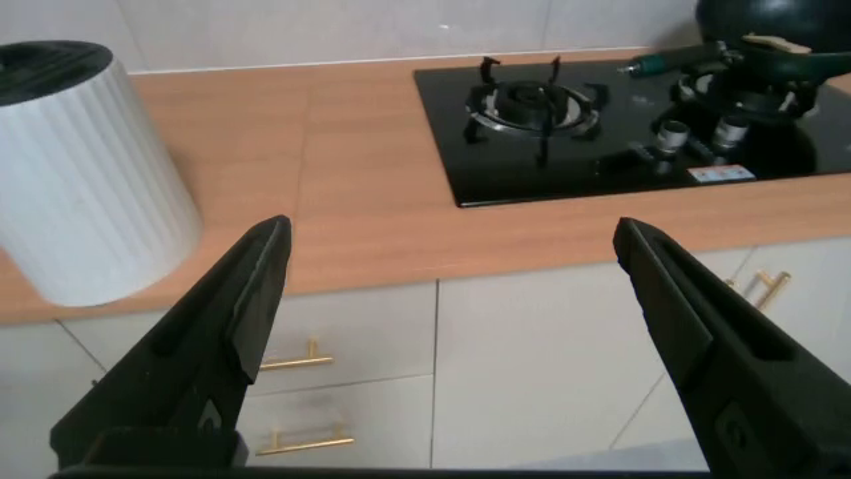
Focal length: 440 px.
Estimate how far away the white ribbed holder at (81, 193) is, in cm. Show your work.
True size ≈ 18.8 cm
Endpoints: (33, 100), (132, 291)
Size in the image = √((132 - 33)² + (291 - 100)²) = 215 px
Depth = focal length × true size / size in the image = 440 × 18.8 / 215 = 38.5 cm
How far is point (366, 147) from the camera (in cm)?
63.5
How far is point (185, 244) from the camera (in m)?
0.473
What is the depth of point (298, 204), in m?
0.537
